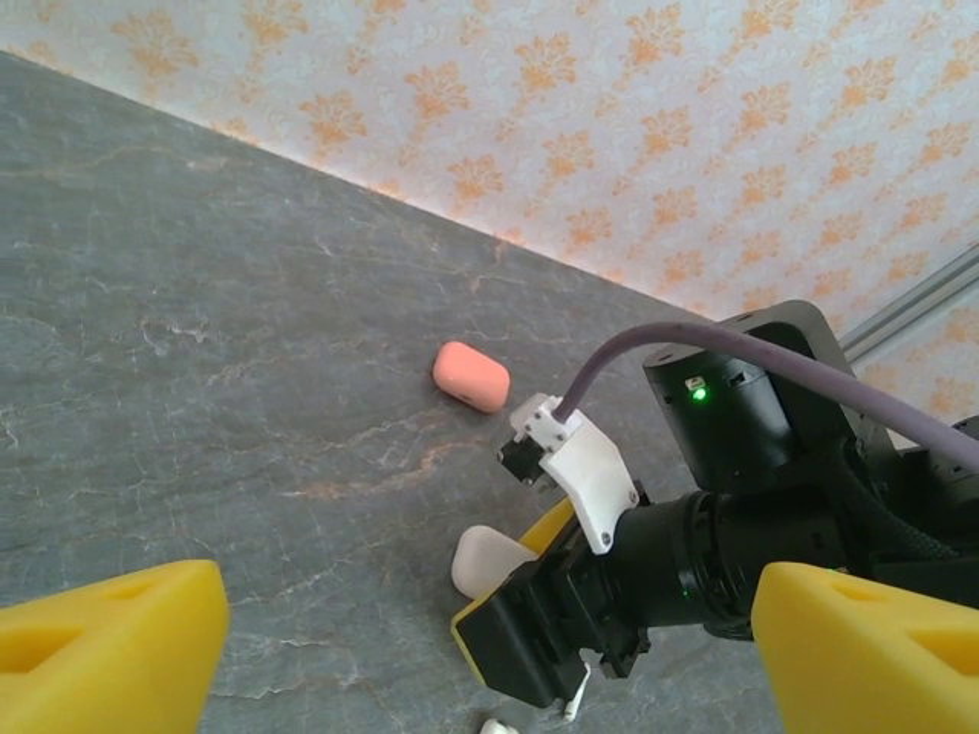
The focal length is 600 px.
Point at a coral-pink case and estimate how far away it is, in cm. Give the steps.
Location: (471, 376)
Opposite edges: (436, 358), (507, 396)
Apparent span = sqrt((507 - 436)^2 + (396 - 358)^2) = 81 px
Real span: about 6.1 cm
Distance = focal length * real span / apparent span = 600 * 6.1 / 81 = 45.2 cm
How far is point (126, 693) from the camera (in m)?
0.070
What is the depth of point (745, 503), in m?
0.244
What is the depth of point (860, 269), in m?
0.764
